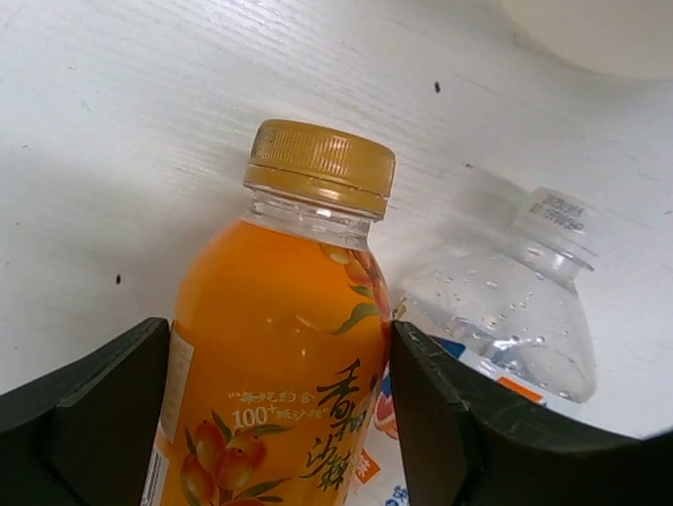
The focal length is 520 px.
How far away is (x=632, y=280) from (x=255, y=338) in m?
0.20

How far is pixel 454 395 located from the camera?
91mm

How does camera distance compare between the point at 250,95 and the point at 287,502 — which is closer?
the point at 287,502

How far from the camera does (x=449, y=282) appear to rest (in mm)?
177

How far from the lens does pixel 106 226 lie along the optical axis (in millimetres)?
188

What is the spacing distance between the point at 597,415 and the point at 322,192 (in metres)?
0.21

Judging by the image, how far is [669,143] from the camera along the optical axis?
22.8cm

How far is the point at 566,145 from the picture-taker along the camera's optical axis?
219 millimetres

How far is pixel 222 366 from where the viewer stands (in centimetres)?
12.0

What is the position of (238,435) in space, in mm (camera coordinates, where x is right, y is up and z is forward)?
(-23, -43, 120)

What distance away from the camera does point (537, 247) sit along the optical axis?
177 millimetres

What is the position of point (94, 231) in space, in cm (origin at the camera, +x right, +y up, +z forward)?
(-9.1, 0.8, 18.8)

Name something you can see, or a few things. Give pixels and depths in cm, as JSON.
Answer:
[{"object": "orange juice bottle", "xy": [275, 283], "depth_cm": 12.2}]

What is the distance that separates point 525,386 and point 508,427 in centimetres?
9.9

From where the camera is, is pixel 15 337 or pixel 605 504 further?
pixel 15 337

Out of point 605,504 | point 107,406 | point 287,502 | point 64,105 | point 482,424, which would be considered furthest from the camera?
point 64,105

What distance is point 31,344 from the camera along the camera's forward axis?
0.19 meters

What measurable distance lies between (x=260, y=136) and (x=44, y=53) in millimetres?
94
